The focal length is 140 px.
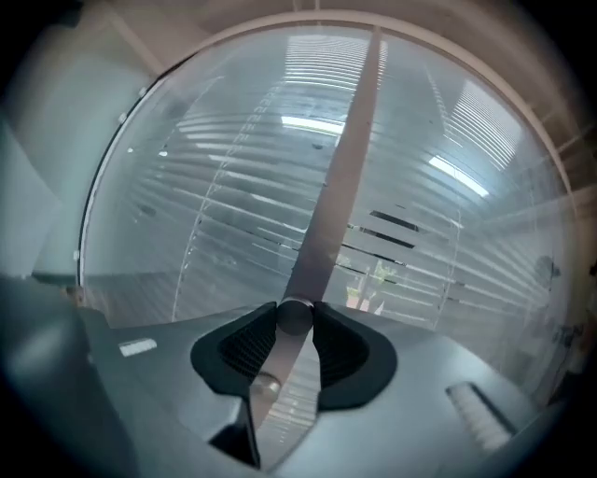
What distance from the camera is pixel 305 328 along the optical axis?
10.7 centimetres

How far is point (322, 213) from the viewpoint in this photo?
12.2 cm

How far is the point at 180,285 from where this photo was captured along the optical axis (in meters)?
0.175

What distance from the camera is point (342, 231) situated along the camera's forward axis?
0.119 meters

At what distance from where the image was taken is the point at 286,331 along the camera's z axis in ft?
0.357

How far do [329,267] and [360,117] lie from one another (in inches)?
6.82

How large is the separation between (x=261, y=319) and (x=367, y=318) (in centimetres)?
7.0

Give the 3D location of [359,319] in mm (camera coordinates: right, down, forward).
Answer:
(38, 51, 74)

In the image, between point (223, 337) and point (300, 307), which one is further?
point (300, 307)

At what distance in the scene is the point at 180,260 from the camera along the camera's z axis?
181mm

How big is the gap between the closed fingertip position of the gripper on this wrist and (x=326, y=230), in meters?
0.067

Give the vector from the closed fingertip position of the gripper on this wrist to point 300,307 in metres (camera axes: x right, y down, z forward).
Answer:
(0.010, 0.007, 0.002)

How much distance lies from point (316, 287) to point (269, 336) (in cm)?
5.8

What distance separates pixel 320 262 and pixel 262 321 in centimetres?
6.5

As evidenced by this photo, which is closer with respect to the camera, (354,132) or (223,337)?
(223,337)

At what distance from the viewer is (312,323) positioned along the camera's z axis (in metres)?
0.106

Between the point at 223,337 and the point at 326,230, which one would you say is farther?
the point at 326,230

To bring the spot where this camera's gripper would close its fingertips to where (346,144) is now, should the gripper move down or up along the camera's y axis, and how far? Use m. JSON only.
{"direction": "up", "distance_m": 0.146}

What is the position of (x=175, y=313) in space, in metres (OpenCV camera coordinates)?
(-0.192, 0.125, 0.166)

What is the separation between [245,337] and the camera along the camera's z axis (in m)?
0.070

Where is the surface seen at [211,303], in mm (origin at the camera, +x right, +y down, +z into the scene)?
(-119, 96, 167)

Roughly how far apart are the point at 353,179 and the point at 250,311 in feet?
0.462

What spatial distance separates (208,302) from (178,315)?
0.070 meters

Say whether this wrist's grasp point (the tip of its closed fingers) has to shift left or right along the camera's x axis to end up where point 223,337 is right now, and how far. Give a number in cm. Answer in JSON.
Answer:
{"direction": "left", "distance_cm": 2.8}

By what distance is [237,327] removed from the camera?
67 millimetres
